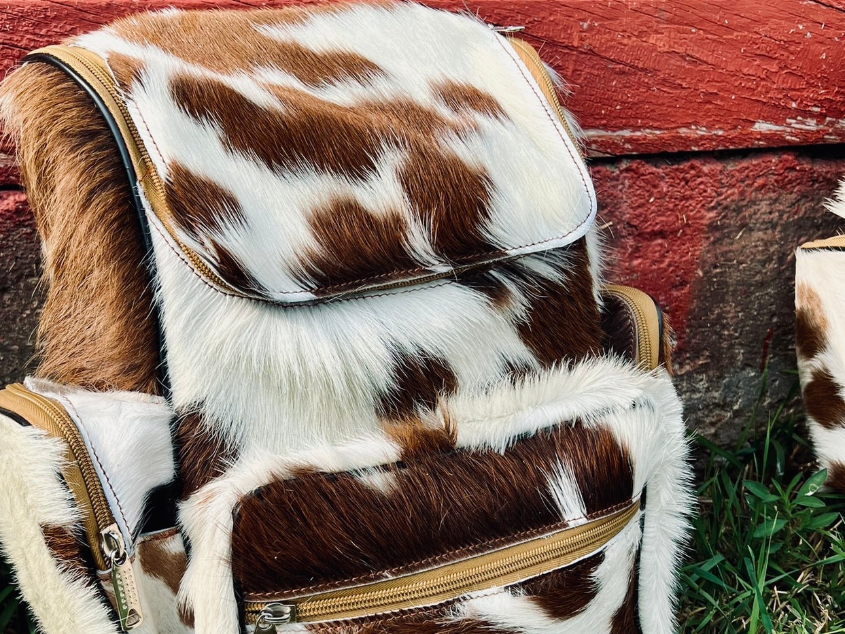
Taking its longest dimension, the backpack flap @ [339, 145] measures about 28.1 cm.
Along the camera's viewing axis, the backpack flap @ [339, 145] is 64.0 cm out.
